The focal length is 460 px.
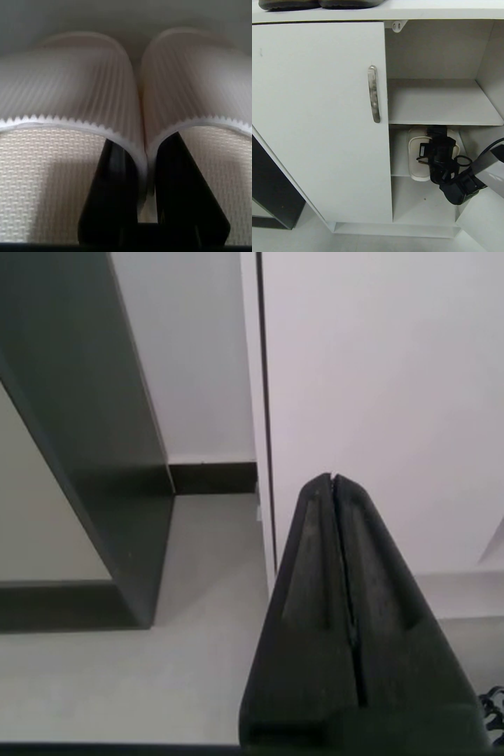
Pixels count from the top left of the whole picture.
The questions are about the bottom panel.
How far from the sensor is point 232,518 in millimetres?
852

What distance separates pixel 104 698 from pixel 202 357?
0.508 metres

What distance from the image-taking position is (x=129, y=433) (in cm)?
64.7

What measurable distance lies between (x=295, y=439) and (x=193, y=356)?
13.32 inches

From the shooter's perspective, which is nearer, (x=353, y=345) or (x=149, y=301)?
(x=353, y=345)

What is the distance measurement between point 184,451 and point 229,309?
0.906 ft

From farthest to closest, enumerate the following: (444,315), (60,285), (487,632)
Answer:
(487,632), (60,285), (444,315)

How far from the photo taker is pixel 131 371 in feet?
2.168

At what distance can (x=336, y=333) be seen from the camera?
1.099ft

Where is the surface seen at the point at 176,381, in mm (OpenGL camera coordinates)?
(-113, 188, -719)

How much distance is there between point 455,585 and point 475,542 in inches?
7.01

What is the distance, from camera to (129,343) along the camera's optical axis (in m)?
0.656

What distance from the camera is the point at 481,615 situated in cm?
66.1

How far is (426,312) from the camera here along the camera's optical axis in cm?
32.0

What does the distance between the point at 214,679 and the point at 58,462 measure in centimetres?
38.1

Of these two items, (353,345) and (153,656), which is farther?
(153,656)

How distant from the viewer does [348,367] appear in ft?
1.167

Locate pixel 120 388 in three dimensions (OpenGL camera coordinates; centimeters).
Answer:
(-17.0, 15.2, -62.1)

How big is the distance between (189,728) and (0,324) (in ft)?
1.699

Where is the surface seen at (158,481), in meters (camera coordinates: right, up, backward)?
(-0.155, 0.039, -0.792)

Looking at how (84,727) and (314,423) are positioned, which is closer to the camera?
(314,423)

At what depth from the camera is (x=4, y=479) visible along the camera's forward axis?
0.464m

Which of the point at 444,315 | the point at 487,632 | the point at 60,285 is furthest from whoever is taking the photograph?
the point at 487,632
